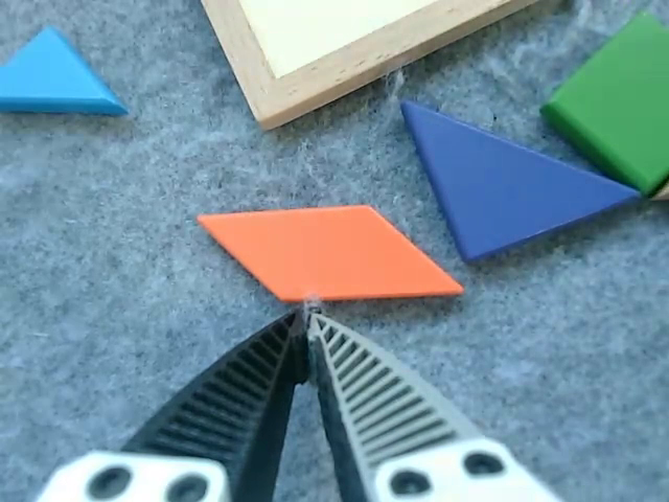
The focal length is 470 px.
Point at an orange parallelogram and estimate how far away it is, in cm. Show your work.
Position in the image: (329, 251)
Edges: (328, 207), (332, 300)
Apparent size = √((332 − 328)² + (300 − 207)²) = 93 px
Actual size ≈ 2.5 cm
Depth = focal length × actual size ÷ apparent size = 470 × 2.5 ÷ 93 = 12.6 cm
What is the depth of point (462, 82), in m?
0.135
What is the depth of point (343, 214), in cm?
12.6
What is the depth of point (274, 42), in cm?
13.8
